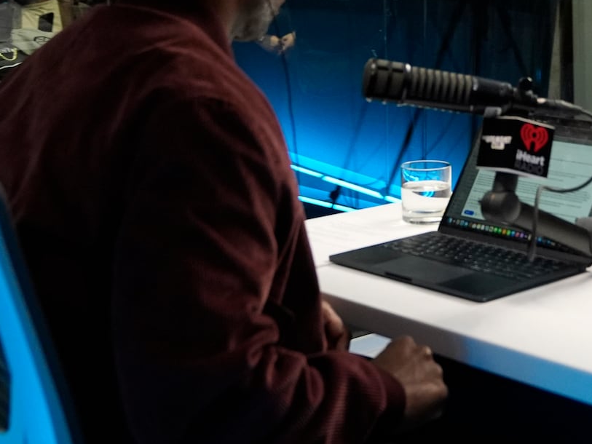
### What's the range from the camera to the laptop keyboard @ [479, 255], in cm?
Looks like 205.7cm.

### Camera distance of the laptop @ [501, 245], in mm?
It's 2089mm away.

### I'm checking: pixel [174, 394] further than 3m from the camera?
no

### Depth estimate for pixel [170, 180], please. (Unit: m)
I'd say 1.533m.

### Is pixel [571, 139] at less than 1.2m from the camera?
no

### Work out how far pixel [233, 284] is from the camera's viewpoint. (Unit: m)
Somewhere near 1.547m.

